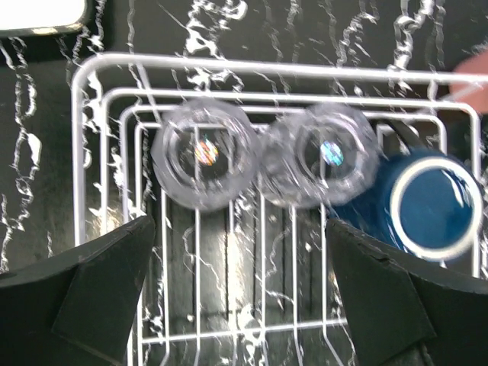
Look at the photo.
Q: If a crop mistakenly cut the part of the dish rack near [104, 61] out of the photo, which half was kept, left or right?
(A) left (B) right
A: (B) right
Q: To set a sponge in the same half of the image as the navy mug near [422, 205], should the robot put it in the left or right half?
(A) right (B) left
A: (A) right
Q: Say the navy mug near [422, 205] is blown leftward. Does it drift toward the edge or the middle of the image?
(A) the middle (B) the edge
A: (A) the middle
